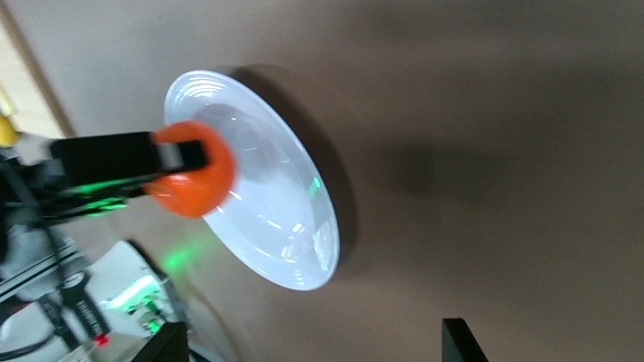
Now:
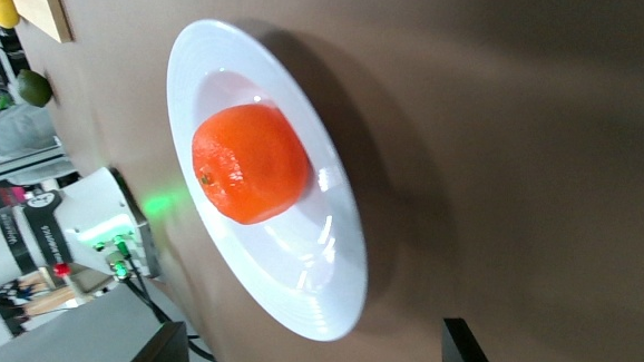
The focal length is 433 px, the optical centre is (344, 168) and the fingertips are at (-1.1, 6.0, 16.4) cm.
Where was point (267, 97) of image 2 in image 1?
[240, 112]
